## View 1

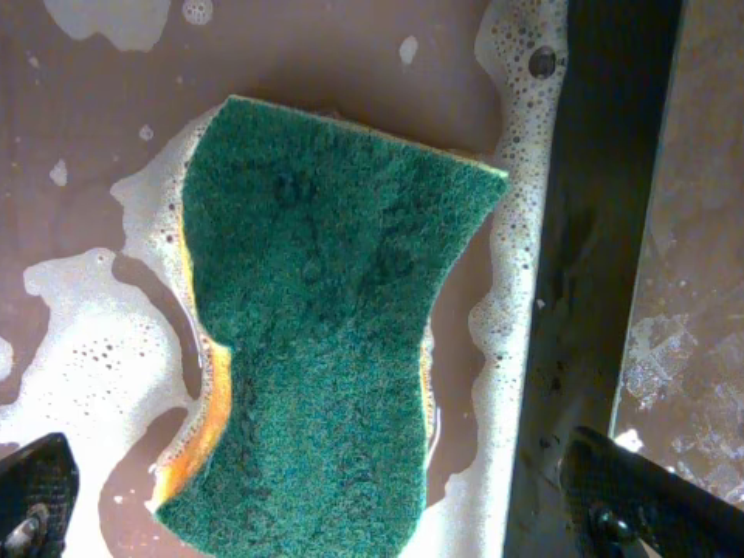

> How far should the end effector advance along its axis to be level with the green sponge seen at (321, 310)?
That'd be 2.8 cm.
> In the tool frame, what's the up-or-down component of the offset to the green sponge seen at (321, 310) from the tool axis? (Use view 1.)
Shift 1.6 cm up to line up.
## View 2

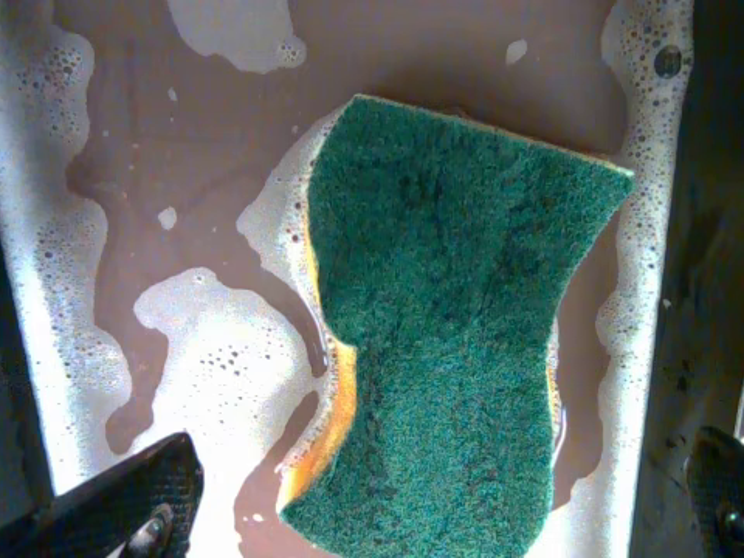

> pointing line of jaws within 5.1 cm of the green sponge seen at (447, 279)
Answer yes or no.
yes
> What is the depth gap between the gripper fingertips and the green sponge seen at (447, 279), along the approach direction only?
About 2.9 cm, forward only.
